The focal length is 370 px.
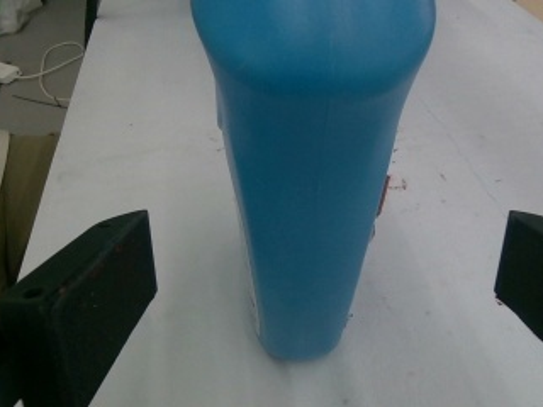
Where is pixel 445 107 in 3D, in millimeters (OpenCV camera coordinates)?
(148, -82, 306)

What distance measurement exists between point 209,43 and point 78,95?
0.313 meters

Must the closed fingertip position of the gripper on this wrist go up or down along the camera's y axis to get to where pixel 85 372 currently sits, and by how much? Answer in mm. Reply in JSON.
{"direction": "down", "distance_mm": 23}

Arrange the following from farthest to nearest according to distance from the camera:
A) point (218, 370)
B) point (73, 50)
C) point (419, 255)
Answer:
point (73, 50), point (419, 255), point (218, 370)

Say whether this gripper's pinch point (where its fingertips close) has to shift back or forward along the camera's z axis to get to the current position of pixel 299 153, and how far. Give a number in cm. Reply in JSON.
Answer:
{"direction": "back", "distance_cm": 3.6}

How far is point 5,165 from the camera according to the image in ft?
1.286

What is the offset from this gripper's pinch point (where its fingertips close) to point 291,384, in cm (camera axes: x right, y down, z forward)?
(-0.5, 7.9, 6.2)

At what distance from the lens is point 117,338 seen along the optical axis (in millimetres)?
76

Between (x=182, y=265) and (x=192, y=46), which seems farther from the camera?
(x=192, y=46)

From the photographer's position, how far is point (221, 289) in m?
0.207

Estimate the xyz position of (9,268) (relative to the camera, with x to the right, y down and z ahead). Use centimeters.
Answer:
(-24.5, 6.1, 35.5)

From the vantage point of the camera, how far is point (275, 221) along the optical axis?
0.312 ft

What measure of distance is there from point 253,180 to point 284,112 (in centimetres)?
2.3

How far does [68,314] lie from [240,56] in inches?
2.02

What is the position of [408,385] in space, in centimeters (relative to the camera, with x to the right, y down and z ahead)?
(6.5, 8.7, 17.1)

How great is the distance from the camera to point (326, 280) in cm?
11.7

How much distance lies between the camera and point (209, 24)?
0.219ft

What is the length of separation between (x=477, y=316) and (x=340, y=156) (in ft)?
0.540

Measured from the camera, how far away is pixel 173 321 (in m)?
0.197

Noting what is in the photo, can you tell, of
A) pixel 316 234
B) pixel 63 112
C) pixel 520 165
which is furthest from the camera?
pixel 63 112

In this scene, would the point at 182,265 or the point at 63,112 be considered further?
the point at 63,112

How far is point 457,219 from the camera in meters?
0.232

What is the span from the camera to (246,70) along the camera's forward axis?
0.212 ft

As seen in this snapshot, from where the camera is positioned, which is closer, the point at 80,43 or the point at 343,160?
the point at 343,160

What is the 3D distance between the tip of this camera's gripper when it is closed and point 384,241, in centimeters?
12.6

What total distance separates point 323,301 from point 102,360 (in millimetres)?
76
